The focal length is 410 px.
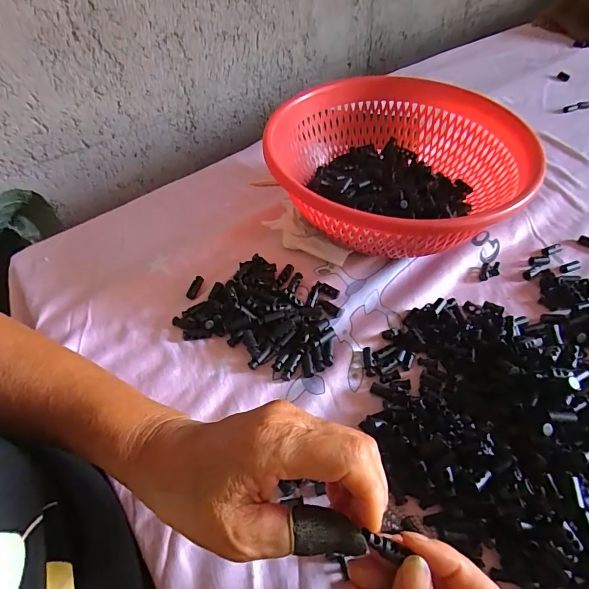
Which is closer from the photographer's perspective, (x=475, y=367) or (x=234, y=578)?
(x=234, y=578)

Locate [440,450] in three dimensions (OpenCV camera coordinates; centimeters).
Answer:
(10.0, 10.7, 28.0)

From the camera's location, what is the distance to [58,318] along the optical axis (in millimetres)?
386

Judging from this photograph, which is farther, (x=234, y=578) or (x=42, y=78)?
(x=42, y=78)

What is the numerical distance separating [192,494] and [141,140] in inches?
26.67

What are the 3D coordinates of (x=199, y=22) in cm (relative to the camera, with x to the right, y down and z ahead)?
(-15.3, -43.8, 65.7)

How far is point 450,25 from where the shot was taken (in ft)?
3.183

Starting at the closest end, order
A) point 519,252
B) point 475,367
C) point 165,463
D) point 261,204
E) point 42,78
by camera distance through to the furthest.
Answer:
point 165,463 < point 475,367 < point 519,252 < point 261,204 < point 42,78

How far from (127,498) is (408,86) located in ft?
1.635

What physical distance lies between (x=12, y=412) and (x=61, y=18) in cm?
55.6

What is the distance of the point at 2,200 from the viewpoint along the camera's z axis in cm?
61.1

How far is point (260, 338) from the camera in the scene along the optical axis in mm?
358

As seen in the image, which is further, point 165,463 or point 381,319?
point 381,319

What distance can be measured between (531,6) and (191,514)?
4.713 ft

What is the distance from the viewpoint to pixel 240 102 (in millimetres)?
790

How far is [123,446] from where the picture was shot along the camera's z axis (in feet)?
0.762

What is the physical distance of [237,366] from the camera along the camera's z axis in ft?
1.156

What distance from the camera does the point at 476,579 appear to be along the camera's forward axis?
0.193 metres

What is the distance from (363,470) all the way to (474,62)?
2.449 ft

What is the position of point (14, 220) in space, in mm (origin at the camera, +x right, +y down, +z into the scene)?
(-459, -122, 668)

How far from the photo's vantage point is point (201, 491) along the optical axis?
0.201m

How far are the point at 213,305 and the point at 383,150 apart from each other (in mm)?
294

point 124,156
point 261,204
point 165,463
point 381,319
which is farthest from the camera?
point 124,156
